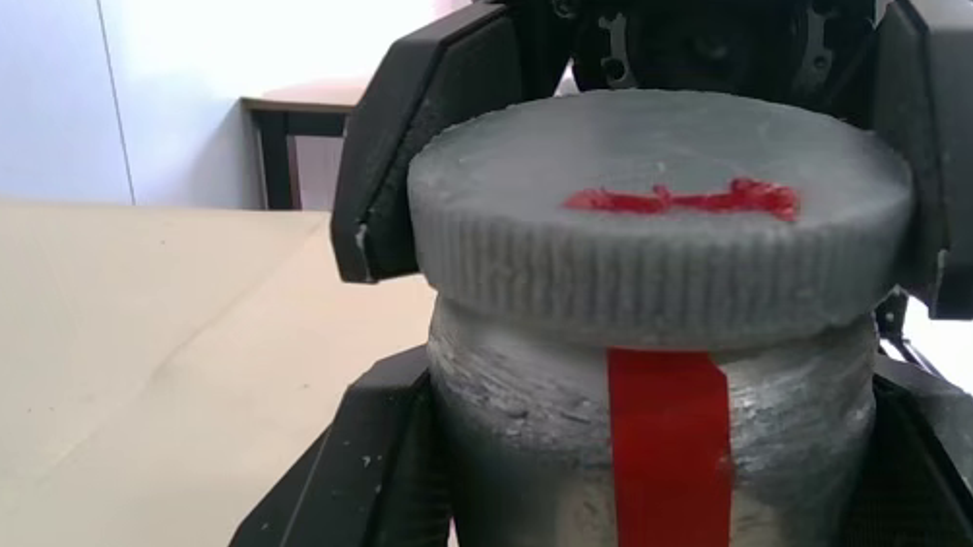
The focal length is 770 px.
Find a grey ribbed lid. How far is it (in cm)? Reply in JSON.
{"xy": [685, 280], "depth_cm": 5.9}
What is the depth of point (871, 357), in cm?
7.4
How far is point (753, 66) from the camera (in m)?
0.133
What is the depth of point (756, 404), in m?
0.065
